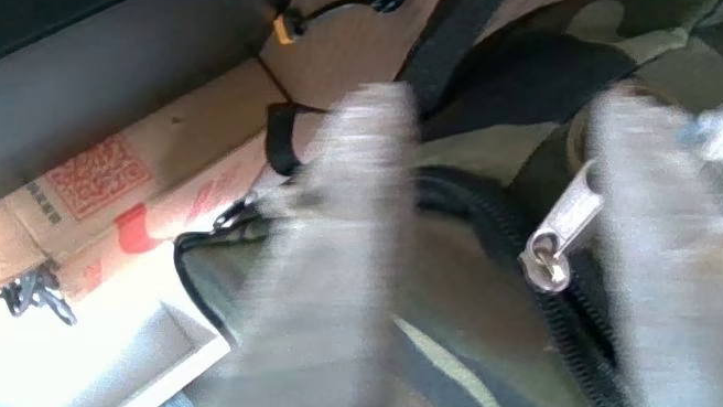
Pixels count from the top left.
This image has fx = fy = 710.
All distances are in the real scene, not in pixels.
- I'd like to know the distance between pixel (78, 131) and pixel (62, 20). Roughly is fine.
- around 0.18m
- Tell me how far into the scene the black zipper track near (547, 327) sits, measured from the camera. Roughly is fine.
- around 0.16m
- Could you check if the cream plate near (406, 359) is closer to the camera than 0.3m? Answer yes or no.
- The camera can't see the cream plate from here.
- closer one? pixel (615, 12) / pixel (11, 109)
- pixel (615, 12)
